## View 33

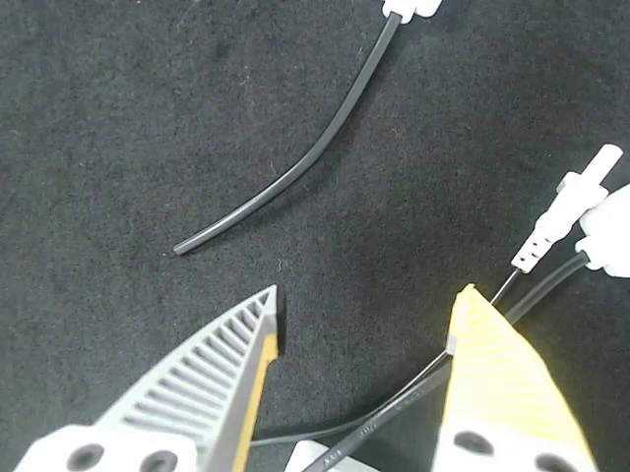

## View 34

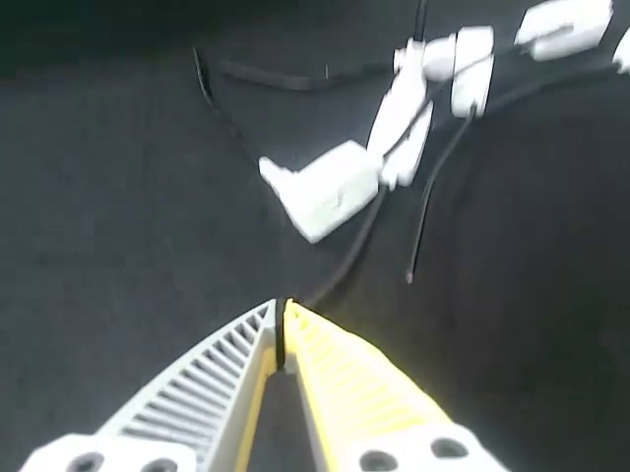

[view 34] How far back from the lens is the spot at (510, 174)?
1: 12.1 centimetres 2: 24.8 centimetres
2
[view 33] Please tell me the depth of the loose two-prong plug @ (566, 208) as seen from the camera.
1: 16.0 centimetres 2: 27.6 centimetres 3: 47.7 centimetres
1
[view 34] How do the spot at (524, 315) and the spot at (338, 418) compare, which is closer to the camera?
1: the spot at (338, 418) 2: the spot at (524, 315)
1
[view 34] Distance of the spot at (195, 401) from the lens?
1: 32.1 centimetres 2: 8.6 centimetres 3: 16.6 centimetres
2
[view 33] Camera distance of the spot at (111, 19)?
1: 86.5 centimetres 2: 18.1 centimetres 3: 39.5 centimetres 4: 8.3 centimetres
2
